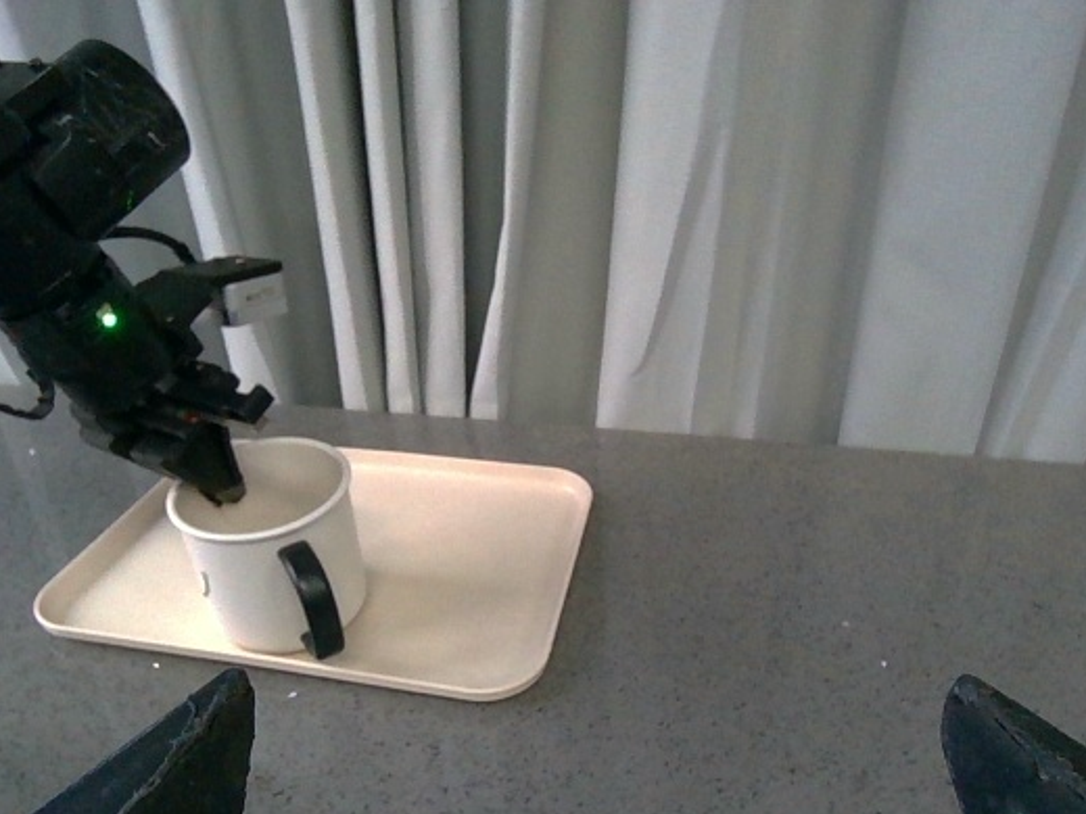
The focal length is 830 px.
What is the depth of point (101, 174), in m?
0.326
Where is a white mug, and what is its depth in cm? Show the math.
Position in the image: (276, 558)
Endpoints: (193, 562), (357, 539)
Size in pixels = √((357 − 193)² + (562 − 539)²) = 166 px
Actual size ≈ 8.5 cm
Distance from the camera = focal length × actual size / size in pixels = 830 × 8.5 / 166 = 42.5 cm
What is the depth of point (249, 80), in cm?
60.9
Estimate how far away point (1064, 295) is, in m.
0.538
